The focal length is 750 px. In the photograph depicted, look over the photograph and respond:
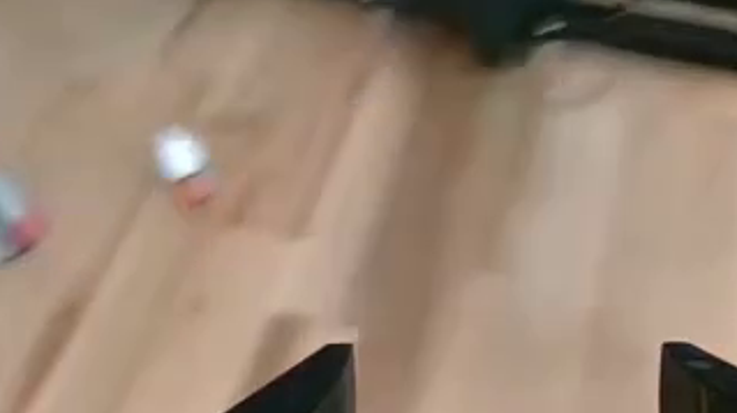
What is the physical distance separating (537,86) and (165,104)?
225mm

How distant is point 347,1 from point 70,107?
0.186 meters

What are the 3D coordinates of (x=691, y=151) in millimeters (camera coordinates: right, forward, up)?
(188, 419, 32)

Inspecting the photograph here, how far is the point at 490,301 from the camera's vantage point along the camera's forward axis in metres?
0.373

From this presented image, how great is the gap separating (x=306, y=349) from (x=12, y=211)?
158mm

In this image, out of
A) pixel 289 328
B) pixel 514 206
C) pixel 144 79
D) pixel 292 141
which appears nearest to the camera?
pixel 289 328

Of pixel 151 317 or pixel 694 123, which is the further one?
pixel 694 123

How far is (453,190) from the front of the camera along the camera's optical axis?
16.32 inches

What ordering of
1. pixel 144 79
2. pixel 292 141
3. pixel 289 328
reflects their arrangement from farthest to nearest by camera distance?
pixel 144 79
pixel 292 141
pixel 289 328

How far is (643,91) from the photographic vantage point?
17.61 inches

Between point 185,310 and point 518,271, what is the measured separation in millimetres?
170

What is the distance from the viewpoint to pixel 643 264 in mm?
378

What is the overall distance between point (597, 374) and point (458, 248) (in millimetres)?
97

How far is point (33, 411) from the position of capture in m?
0.357

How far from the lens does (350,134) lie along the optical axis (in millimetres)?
443

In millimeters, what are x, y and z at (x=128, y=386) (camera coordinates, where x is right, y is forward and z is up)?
(-112, 361, -85)

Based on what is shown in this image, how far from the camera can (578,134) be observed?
43.2cm

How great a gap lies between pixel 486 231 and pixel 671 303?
0.334 ft

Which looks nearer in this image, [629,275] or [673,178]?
[629,275]

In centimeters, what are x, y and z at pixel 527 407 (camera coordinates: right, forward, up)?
(7.5, 33.9, -9.4)

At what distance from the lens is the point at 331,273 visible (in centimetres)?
39.0

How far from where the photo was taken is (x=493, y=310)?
14.56 inches

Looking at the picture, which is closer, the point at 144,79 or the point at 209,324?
the point at 209,324
